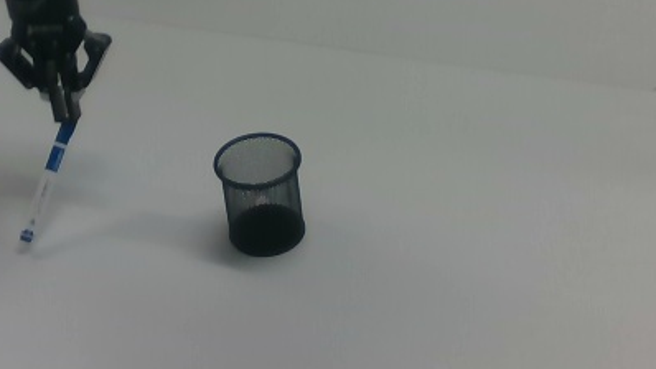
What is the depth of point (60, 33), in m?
1.061
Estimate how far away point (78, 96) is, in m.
1.099
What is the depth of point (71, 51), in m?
1.069
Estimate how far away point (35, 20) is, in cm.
103.1
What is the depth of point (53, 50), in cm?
106.2
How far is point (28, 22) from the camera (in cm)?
103.3
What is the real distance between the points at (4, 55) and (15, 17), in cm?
6.6
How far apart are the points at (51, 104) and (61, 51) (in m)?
0.072
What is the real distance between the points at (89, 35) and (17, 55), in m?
0.091
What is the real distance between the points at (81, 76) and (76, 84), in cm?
1.7
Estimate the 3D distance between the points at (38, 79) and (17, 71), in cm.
2.5
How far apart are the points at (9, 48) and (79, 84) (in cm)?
8.9
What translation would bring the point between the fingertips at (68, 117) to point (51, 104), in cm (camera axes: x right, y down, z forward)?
-1.6, -1.5, -1.6
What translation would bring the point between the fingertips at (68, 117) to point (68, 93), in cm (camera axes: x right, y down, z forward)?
0.4, -2.8, -2.5
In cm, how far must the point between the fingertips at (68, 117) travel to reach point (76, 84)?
5.0
